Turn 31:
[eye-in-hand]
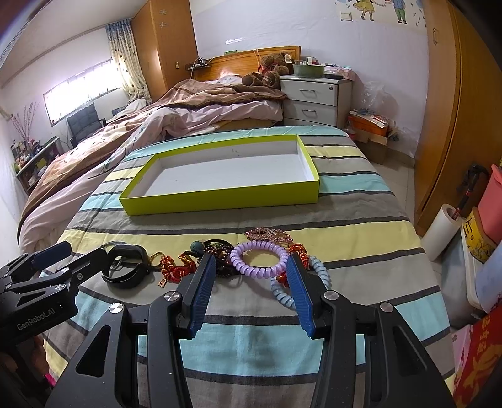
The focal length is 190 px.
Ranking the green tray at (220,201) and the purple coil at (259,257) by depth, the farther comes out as the green tray.
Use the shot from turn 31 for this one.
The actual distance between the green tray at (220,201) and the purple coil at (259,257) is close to 8.6 cm.
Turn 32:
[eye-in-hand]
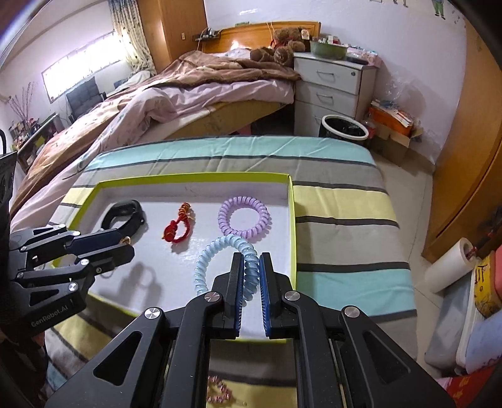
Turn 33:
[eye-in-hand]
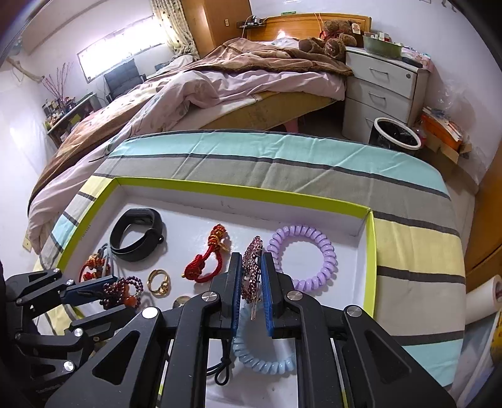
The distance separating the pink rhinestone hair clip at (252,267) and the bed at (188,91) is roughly 64.5 cm.
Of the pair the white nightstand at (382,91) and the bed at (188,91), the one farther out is the white nightstand.
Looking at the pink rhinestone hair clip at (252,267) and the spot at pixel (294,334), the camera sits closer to the spot at pixel (294,334).
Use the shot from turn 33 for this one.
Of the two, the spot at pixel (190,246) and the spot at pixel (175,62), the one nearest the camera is the spot at pixel (190,246).
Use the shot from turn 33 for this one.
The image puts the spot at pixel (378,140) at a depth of 64.4 cm.
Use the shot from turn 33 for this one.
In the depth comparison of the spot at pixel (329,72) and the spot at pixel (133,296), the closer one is the spot at pixel (133,296).
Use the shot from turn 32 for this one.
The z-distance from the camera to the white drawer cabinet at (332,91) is 81.3 cm.
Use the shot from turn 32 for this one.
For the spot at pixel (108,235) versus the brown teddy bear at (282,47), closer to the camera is the spot at pixel (108,235).
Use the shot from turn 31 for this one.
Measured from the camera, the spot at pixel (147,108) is 171.8 cm away.
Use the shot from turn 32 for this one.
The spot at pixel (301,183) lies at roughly 22.3 cm from the camera.
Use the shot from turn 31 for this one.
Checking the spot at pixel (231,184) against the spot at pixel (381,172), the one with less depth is the spot at pixel (231,184).
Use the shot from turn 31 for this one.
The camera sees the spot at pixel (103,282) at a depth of 17.5 cm.
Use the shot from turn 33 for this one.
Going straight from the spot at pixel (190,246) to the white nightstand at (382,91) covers 103.9 cm.
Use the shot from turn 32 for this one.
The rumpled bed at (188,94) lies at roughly 71.5 cm from the camera.
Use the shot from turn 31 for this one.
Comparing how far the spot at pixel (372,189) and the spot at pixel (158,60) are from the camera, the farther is the spot at pixel (158,60).
